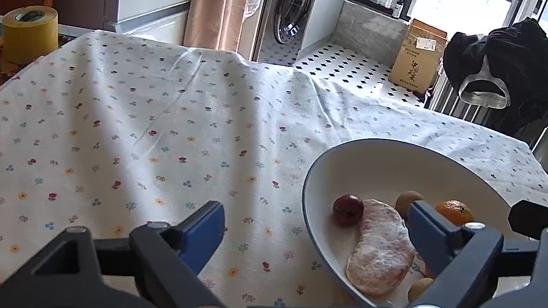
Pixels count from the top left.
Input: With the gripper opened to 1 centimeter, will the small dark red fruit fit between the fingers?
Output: nope
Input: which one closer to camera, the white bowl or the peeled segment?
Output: peeled segment
